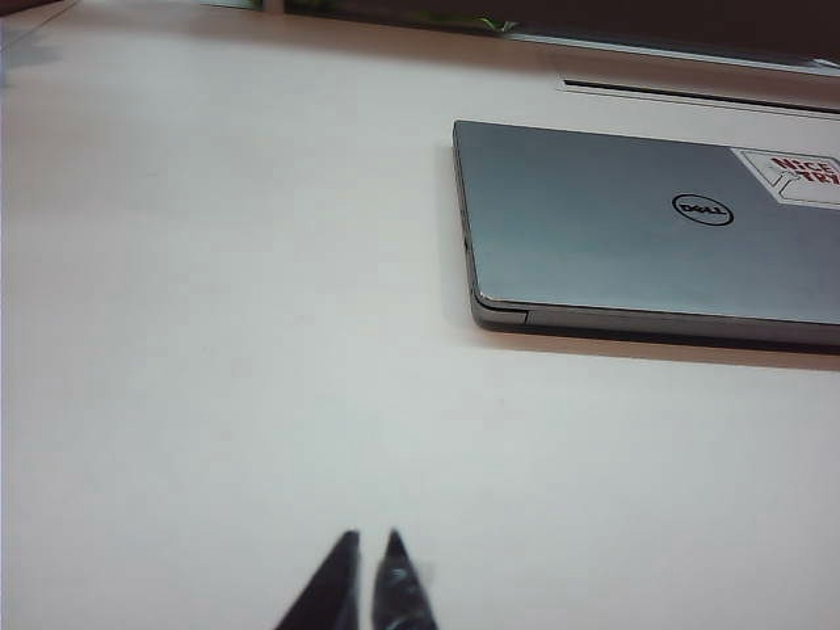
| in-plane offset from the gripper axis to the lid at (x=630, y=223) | right by 13 centimetres / down by 5 centimetres |
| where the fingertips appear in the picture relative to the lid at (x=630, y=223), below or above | below |
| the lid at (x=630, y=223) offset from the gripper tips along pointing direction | 29 centimetres |
